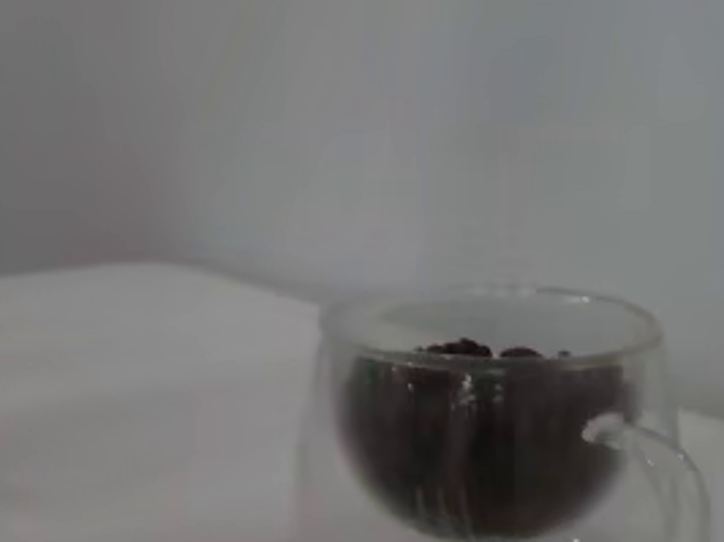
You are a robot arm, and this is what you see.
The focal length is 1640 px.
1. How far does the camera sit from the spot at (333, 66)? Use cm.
71.8cm
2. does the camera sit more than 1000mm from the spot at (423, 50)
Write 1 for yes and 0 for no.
0
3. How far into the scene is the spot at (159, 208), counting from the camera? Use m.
0.831m
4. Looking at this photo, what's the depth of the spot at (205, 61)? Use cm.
78.7cm
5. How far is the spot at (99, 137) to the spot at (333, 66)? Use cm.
18.8cm
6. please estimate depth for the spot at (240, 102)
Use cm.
77.0cm
